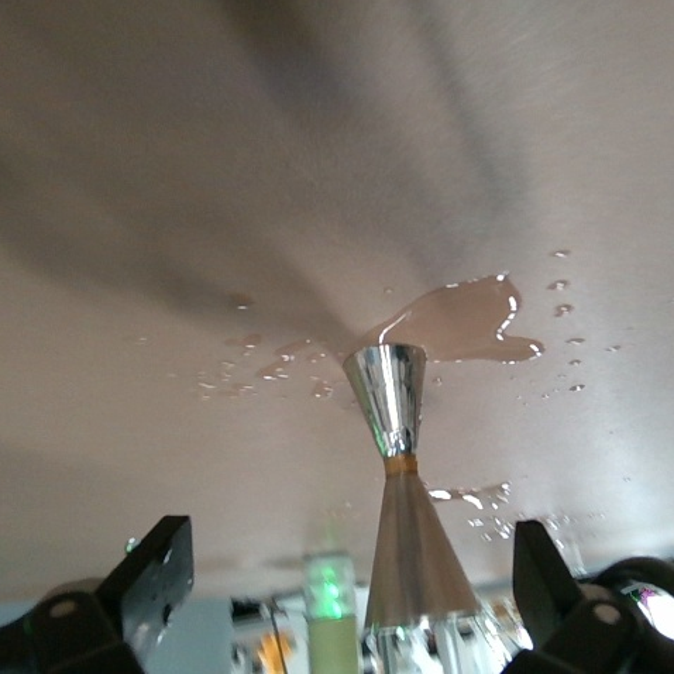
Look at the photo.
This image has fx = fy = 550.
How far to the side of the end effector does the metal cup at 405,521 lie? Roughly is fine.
right: 18 mm

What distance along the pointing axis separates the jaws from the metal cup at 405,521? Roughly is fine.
63 mm

